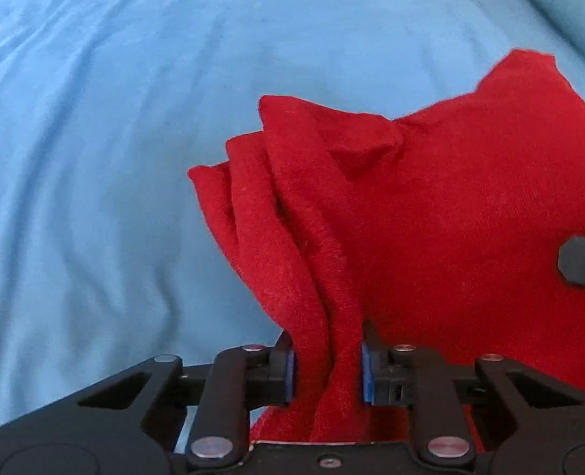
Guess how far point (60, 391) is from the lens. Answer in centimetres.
Approx. 17.6 centimetres
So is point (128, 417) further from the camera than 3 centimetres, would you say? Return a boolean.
True
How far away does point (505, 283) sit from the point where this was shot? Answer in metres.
Approx. 0.162 metres
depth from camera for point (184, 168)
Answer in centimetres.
Approx. 27.3 centimetres
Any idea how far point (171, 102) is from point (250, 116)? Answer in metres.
Approx. 0.069 metres
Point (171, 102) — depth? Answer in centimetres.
Approx. 30.8 centimetres
